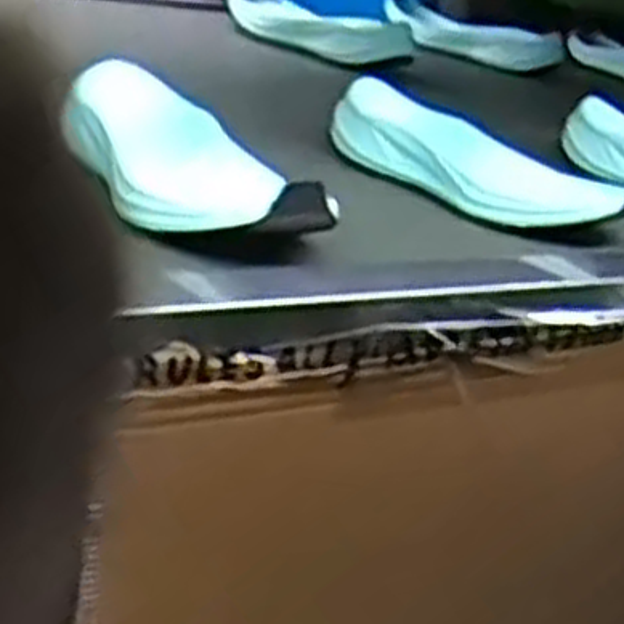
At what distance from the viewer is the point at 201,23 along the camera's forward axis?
116.1cm

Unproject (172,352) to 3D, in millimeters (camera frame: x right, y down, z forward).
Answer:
(-55, 16, 499)

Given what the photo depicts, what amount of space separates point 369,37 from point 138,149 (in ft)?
1.634

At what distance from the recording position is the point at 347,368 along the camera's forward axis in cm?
54.3

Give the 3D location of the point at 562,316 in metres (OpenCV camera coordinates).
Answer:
(0.127, 0.002, 0.624)

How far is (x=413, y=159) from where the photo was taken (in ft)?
2.392

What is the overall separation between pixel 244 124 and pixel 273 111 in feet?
0.081

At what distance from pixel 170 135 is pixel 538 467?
1.017 ft

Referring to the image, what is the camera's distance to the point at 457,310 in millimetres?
568

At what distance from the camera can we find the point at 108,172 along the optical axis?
0.616m

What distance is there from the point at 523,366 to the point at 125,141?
0.227 meters

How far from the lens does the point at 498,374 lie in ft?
1.958

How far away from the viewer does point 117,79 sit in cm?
68.5

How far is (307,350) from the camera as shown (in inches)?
21.18

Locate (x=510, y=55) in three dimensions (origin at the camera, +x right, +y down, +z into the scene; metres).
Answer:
(0.194, -0.248, 1.217)

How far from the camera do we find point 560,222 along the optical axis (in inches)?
27.24

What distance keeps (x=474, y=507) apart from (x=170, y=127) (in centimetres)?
30.1
